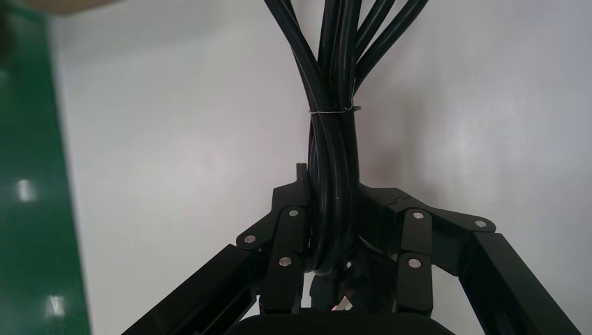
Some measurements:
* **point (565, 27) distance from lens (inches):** 12.3
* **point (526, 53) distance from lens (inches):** 12.7
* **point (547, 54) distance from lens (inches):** 12.6
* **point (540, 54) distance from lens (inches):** 12.6
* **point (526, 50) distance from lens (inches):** 12.7
